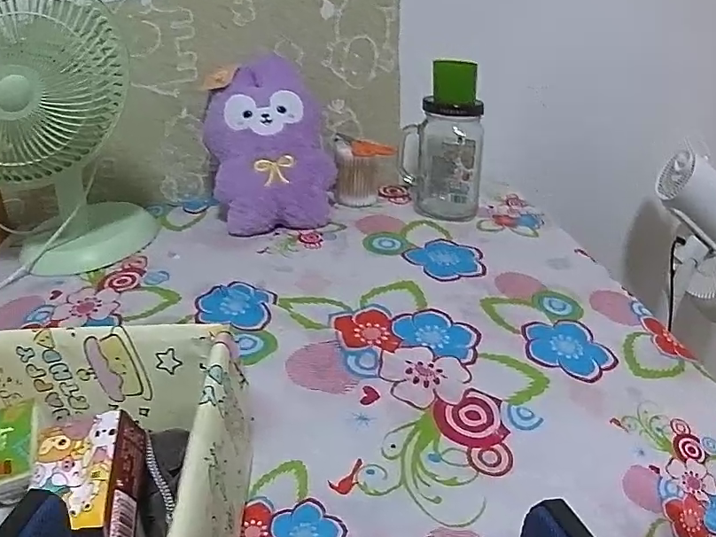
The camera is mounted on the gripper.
To increase the gap between the purple plush toy and the green lid by moving only the purple plush toy, do I sweep it right or left in the image? Answer in JSON.
=> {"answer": "left"}
If I push the green desk fan from its right side, will it move toward the centre or away from the centre of the photo? Answer in JSON.
=> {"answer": "away from the centre"}
Which way, leftward or rightward in the camera's view, must the purple plush toy be slid to knock into the green lid? Answer in JSON.
=> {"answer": "rightward"}
To move the green desk fan off the picture by the shortest route, should it be slid right or left? Answer in JSON.
=> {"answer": "left"}
